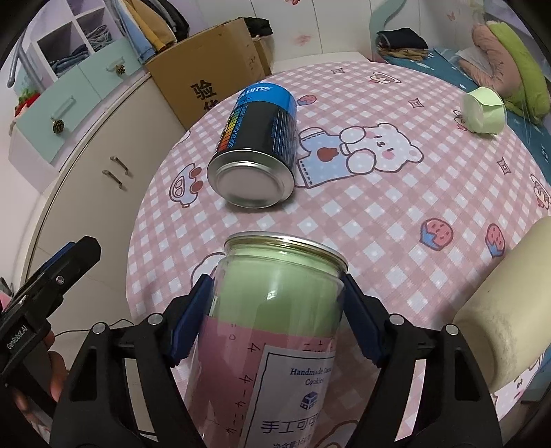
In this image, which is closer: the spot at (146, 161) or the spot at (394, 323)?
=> the spot at (394, 323)
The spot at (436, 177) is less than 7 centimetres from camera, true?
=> no
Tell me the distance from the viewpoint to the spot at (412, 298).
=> 11.2 centimetres
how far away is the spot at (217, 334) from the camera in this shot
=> 7.6 centimetres
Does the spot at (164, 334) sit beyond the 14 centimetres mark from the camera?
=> no
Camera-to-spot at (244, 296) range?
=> 8.0 centimetres
